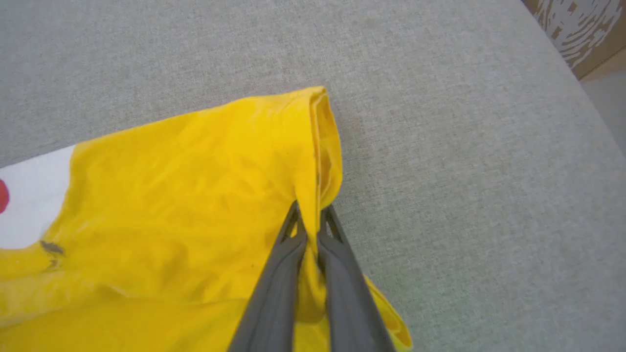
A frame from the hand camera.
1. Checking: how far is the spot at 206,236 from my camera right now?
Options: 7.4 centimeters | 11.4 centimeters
11.4 centimeters
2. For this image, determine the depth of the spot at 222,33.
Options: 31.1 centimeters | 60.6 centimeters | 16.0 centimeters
16.0 centimeters
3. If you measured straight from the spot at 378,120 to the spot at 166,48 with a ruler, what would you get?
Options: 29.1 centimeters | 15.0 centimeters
15.0 centimeters
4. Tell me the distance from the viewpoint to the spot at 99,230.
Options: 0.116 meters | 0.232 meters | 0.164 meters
0.116 meters
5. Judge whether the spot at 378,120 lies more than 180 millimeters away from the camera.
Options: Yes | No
No
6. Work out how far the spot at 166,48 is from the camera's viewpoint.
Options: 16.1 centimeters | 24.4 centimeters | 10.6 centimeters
16.1 centimeters
